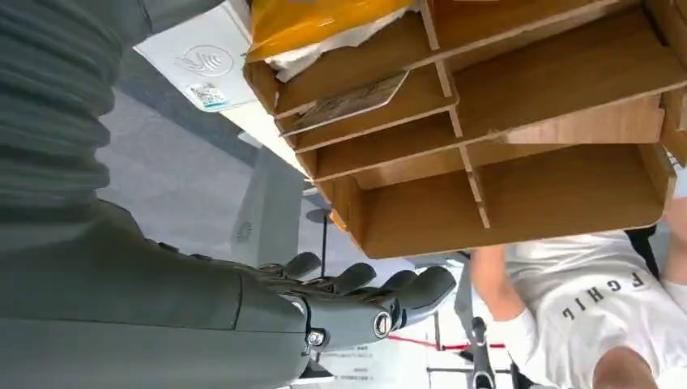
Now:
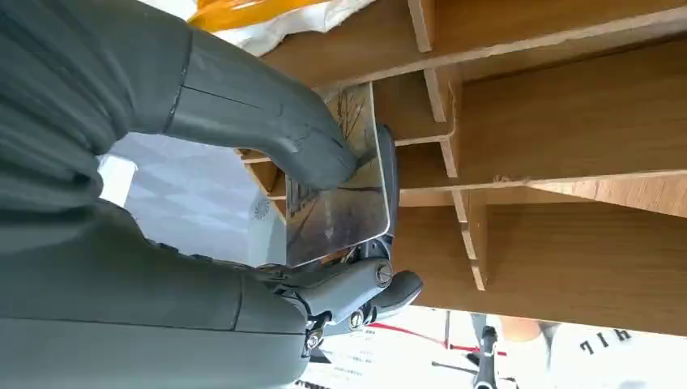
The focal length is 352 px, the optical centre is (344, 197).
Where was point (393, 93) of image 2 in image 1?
[408, 84]
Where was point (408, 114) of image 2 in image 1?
[423, 96]
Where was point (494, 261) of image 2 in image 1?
[493, 206]
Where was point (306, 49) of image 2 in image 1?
[340, 61]
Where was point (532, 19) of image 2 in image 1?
[501, 21]
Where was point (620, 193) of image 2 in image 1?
[572, 133]
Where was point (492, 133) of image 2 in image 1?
[481, 103]
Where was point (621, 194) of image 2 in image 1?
[573, 134]
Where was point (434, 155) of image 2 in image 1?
[443, 124]
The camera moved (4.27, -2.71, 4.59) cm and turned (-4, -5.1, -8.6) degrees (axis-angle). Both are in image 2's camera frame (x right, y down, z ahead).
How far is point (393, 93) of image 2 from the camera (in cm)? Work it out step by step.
Same point in image 1: (408, 84)
Lens distortion: small
With the camera's turn undone = (408, 84) rotated by (4, 5.1, 8.6) degrees = (462, 67)
Shift in x = 462 - 393 = 69 px
Pixels from centre = 462 - 344 = 118 px
Depth = (focal length * move right - pixels from centre * move ahead) / shift = (352 * 4.27 - 118 * 4.59) / 69 = (1503.04 - 541.62) / 69 = 961.42 / 69 = 13.9 cm
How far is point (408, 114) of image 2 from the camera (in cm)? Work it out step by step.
Same point in image 1: (423, 96)
Lens distortion: small
With the camera's turn undone = (423, 96) rotated by (4, 5.1, 8.6) degrees = (476, 82)
Shift in x = 476 - 408 = 68 px
Pixels from centre = 476 - 344 = 132 px
Depth = (focal length * move right - pixels from centre * move ahead) / shift = (352 * 4.27 - 132 * 4.59) / 68 = (1503.04 - 605.88) / 68 = 897.16 / 68 = 13.2 cm
